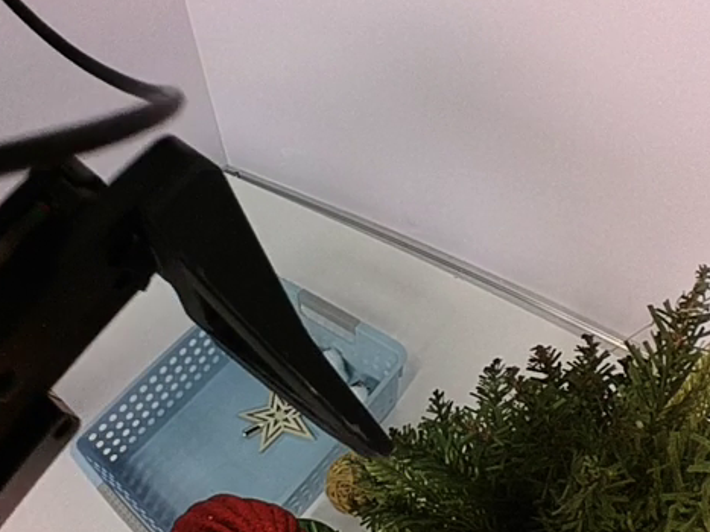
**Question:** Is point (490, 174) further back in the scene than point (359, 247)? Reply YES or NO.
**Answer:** NO

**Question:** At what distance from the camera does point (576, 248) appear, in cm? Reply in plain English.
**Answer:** It's roughly 58.0cm from the lens.

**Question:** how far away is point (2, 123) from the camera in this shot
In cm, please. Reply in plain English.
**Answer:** Estimated at 56.1cm.

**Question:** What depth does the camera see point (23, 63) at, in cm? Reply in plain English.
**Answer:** Approximately 55.3cm.

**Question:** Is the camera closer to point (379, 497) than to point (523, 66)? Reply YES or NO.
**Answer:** YES

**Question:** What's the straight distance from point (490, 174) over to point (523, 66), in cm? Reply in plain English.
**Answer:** roughly 14.6cm

